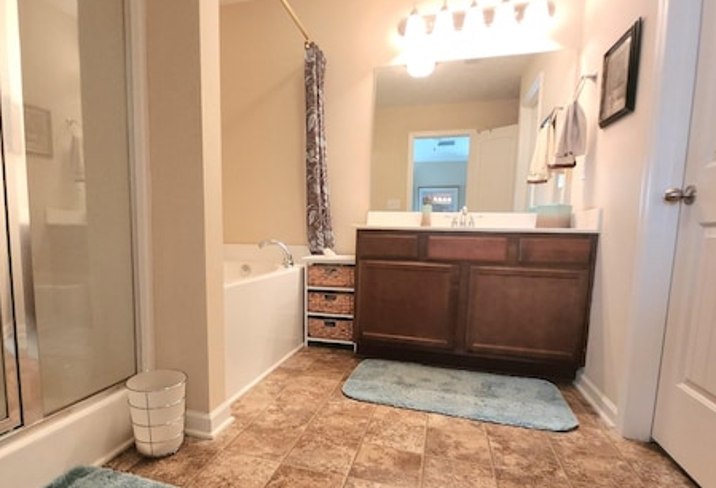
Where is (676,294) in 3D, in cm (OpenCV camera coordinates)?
(107, 17, 147)

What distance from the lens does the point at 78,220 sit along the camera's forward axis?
48.1 inches

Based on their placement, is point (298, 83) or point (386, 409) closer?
point (386, 409)

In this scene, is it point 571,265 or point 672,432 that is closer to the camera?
point 672,432

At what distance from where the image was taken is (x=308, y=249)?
107 inches

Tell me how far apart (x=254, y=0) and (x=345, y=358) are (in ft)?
8.65

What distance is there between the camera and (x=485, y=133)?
2590mm

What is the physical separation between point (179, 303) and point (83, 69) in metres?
0.91

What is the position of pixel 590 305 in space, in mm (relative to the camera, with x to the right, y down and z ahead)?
(1116, 306, 2044)

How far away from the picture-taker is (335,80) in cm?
268

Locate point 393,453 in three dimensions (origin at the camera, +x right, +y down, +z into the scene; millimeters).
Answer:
(107, 738, 1341)

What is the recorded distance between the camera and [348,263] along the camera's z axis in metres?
2.38

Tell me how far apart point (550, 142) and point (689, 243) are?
1118 millimetres

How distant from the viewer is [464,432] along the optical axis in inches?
60.1

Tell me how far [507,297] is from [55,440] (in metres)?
2.03

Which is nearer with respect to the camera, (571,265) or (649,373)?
(649,373)

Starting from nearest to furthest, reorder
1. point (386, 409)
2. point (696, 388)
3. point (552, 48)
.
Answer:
point (696, 388) < point (386, 409) < point (552, 48)

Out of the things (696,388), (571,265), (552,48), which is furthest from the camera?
(552,48)

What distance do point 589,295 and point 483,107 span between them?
131 centimetres

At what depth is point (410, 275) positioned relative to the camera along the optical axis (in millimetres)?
2190

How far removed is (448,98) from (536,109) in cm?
53

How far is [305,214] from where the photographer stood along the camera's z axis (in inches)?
108

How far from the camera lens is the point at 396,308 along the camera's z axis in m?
2.21
